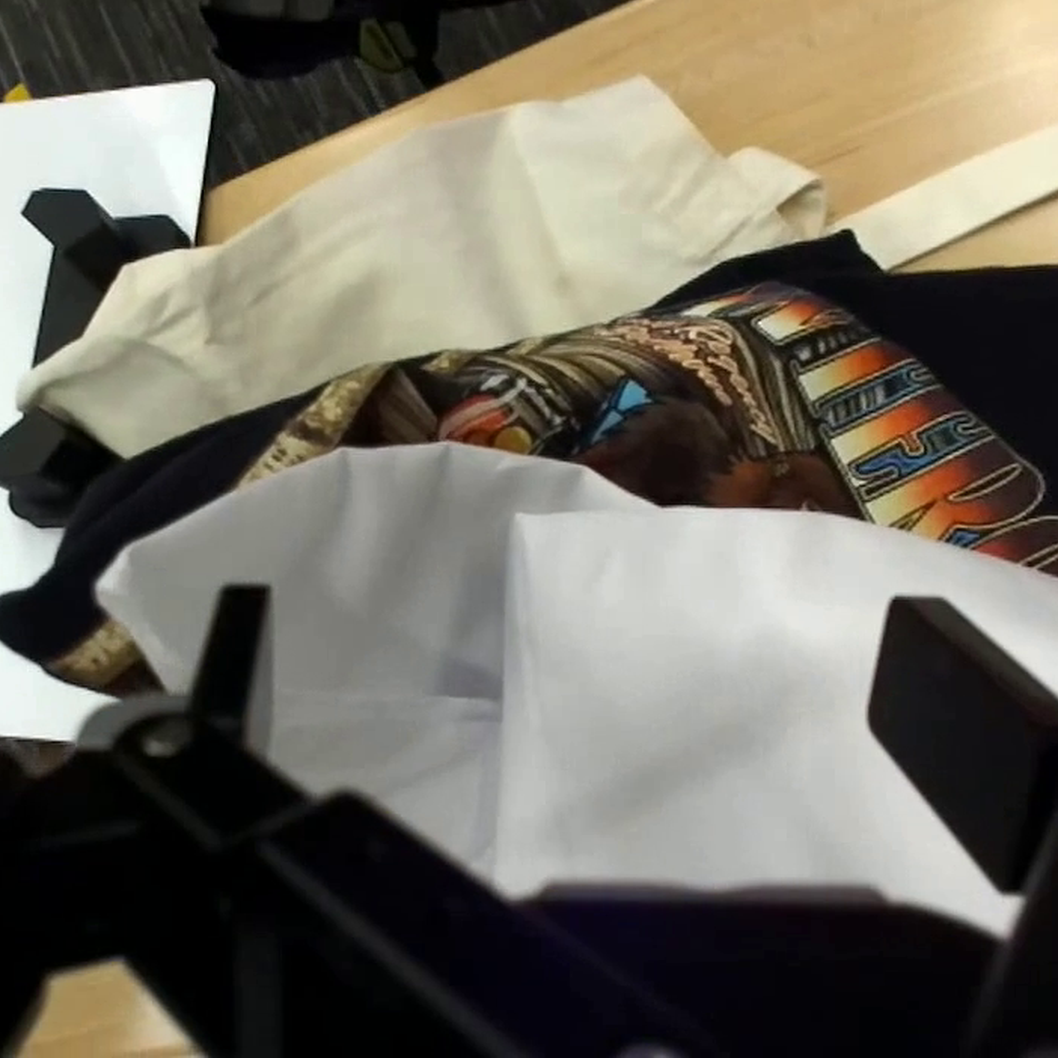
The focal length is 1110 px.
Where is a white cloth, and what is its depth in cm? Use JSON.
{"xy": [534, 216], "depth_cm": 41.1}
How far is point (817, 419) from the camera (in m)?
0.311
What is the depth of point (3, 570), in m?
0.461
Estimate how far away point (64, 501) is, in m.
0.433
